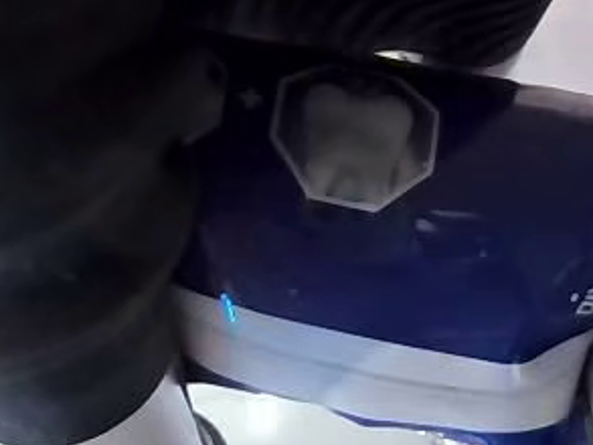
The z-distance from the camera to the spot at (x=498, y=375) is 7.1 cm.
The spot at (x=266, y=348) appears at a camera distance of 7.1 cm.
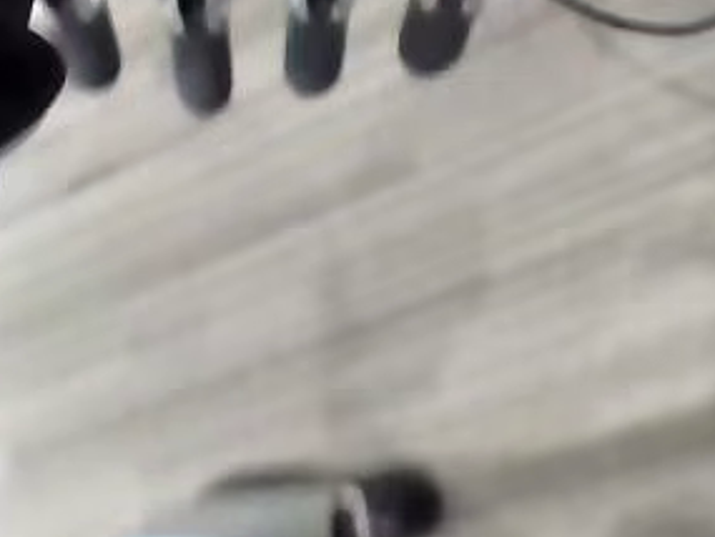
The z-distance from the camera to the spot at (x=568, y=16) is 56.6 cm.
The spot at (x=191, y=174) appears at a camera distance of 62.3 cm.
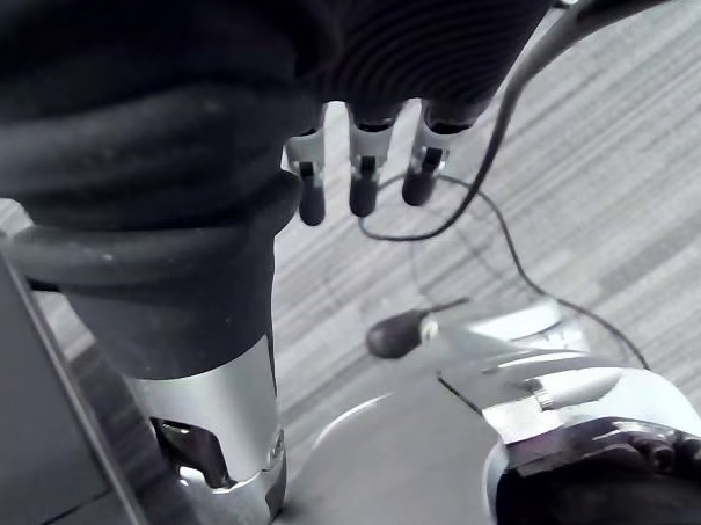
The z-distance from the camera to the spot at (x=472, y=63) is 8.2 cm.
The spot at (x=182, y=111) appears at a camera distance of 4.4 cm.
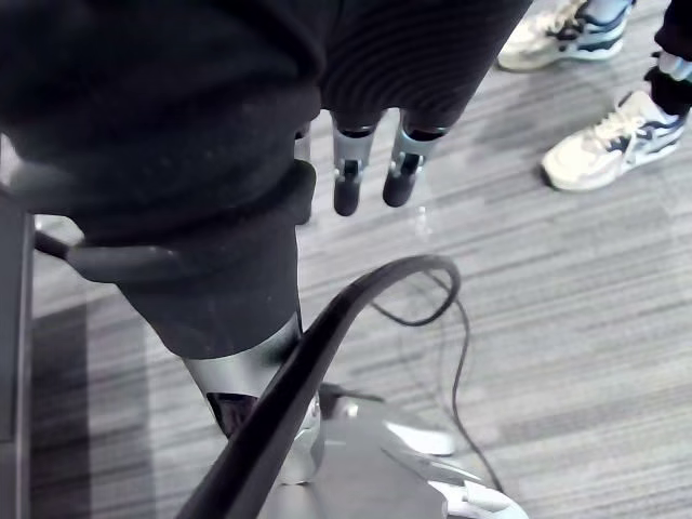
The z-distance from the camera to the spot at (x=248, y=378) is 9.9 cm.
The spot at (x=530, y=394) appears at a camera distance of 53.8 cm.
